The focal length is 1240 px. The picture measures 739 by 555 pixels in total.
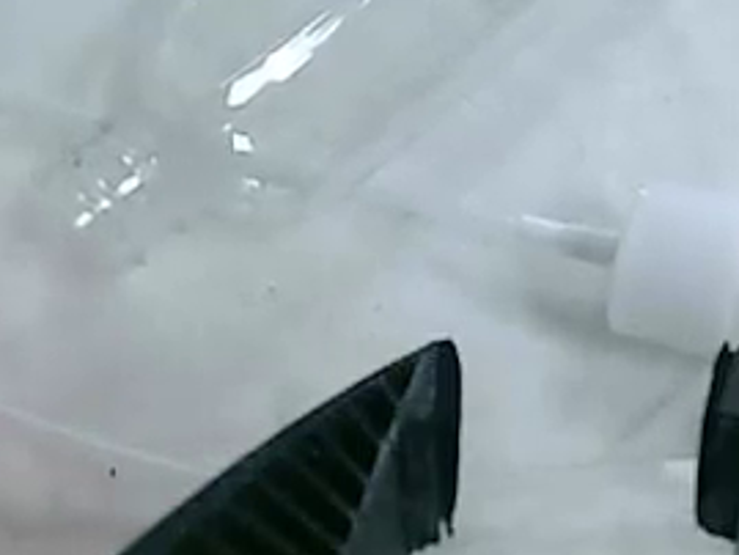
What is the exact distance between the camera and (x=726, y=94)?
0.201 m

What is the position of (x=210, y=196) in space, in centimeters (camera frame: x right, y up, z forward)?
(-2.6, 1.3, 20.6)

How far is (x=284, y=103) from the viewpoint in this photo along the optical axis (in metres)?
0.210

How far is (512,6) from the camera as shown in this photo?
0.211 meters

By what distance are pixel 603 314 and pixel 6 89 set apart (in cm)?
10.8

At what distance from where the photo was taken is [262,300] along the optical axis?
200mm

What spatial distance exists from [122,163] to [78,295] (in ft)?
0.076

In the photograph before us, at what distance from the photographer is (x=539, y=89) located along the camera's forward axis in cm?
20.6

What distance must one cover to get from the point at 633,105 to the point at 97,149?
0.089m

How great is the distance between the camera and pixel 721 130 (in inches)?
7.83

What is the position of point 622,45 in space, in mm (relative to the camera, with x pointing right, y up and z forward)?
(43, 39, 207)

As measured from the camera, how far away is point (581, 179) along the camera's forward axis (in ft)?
0.655

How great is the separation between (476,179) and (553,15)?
0.109ft

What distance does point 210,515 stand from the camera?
0.360ft

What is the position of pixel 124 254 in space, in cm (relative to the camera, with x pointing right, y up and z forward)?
(-3.9, 0.4, 20.5)

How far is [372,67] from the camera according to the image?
0.210 m

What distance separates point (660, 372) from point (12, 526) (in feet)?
0.325
